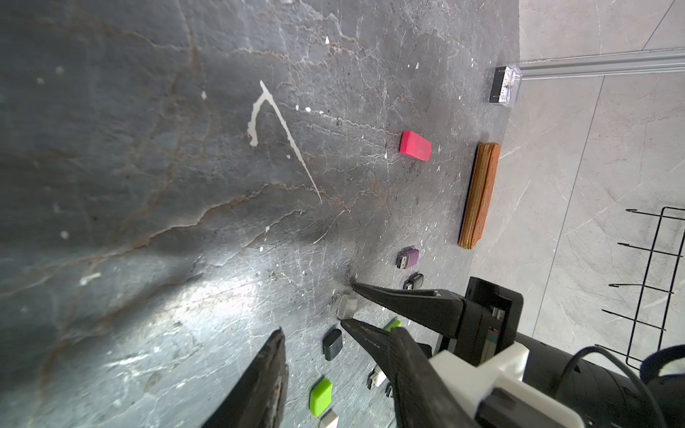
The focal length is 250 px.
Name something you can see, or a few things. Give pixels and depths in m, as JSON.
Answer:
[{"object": "purple drive", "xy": [409, 258], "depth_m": 0.269}]

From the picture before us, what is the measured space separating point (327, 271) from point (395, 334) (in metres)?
0.082

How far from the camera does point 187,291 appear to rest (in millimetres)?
98

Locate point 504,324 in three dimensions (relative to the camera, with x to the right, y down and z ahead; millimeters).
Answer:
(92, 58, 144)

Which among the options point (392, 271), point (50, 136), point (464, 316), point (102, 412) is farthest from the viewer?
point (392, 271)

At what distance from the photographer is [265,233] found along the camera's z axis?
0.397ft

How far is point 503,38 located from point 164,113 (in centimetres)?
55.0

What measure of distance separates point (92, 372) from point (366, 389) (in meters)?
0.261

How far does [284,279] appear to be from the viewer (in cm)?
13.8

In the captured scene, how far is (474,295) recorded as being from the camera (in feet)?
0.530

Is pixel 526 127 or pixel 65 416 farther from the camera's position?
pixel 526 127

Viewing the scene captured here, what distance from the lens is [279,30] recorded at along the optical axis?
4.02 inches

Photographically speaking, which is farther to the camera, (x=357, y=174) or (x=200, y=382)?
(x=357, y=174)

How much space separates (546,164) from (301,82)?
82.3cm

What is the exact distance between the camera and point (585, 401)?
0.136 m

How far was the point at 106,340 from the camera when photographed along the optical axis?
0.081 metres

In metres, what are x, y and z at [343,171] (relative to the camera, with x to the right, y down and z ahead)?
(0.001, -0.026, 0.158)

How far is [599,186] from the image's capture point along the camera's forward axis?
0.626 m
